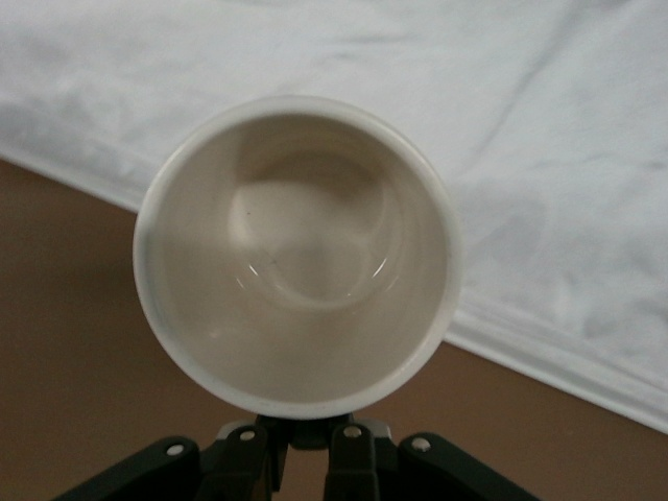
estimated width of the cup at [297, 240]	10.2 centimetres
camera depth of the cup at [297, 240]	20.6 centimetres
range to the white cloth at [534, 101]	31.7 centimetres
